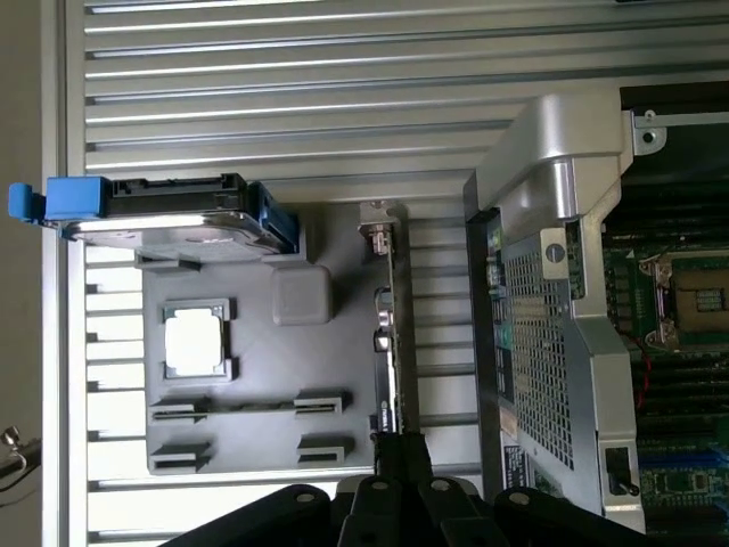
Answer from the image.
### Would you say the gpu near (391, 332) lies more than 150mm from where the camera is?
Yes

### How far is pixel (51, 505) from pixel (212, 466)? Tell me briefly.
From pixel (51, 505) to pixel (212, 466) it is 139mm.

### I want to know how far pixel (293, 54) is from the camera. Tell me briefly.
The range from the camera to pixel (293, 54) is 382mm.

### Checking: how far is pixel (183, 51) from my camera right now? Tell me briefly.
The distance from the camera to pixel (183, 51) is 384mm.

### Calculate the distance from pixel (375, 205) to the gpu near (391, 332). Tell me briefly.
Between pixel (375, 205) and the gpu near (391, 332), the distance is 86mm.

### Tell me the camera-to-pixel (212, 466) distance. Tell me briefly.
The camera is separated from pixel (212, 466) by 354mm.

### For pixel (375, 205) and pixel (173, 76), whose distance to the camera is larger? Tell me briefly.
Seen from the camera, of pixel (375, 205) and pixel (173, 76) the further one is pixel (173, 76).

